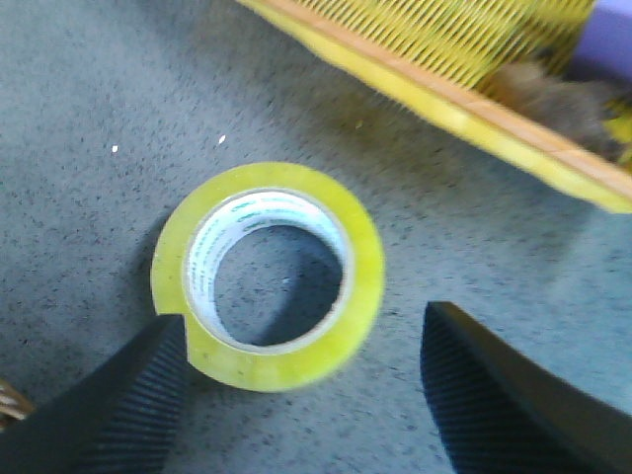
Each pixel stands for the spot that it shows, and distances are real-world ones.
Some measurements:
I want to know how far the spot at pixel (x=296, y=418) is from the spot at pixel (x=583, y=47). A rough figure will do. Estimated: 26 cm.
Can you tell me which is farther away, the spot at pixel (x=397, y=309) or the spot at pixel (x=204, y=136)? It would be the spot at pixel (x=204, y=136).
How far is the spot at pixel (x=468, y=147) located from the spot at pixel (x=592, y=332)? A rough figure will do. approx 12 cm
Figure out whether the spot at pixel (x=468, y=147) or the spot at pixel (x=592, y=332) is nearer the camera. It's the spot at pixel (x=592, y=332).
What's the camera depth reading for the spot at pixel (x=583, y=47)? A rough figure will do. The spot at pixel (x=583, y=47) sits about 28 cm away.
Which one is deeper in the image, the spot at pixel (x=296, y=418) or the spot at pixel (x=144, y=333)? The spot at pixel (x=296, y=418), I'd say.
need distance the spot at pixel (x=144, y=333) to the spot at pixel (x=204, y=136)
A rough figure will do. Roughly 24 cm.
